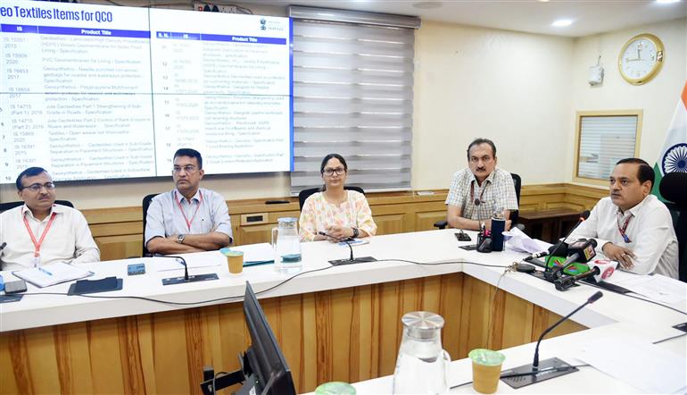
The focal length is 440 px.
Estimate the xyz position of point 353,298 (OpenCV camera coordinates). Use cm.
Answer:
(4, 44, 191)

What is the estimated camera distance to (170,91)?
10.5ft

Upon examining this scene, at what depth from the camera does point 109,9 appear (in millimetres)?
2973

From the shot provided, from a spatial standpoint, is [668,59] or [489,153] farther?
[668,59]

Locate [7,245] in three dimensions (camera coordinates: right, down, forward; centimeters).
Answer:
(-172, 24, 224)

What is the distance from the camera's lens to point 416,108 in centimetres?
407

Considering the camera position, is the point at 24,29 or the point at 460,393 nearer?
the point at 460,393

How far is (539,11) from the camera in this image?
359 cm

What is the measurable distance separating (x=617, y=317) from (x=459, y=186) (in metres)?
1.66

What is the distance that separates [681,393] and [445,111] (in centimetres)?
344

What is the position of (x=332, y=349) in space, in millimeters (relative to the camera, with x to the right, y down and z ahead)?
(-48, 659, 1891)

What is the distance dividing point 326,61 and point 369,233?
173 cm

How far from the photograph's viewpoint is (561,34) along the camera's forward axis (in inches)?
177

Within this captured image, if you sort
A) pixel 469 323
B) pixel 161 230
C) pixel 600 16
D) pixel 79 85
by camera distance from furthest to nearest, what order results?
1. pixel 600 16
2. pixel 79 85
3. pixel 161 230
4. pixel 469 323

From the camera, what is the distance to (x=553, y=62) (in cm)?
462

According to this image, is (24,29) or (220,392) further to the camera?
(24,29)

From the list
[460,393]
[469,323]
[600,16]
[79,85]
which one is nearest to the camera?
[460,393]

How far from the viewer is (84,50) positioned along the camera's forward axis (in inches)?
116

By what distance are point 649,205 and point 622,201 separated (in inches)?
4.3

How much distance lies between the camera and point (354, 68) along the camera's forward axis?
373 centimetres

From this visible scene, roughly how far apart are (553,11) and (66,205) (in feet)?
12.5

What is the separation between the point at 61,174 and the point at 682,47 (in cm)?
498

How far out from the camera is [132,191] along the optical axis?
328cm
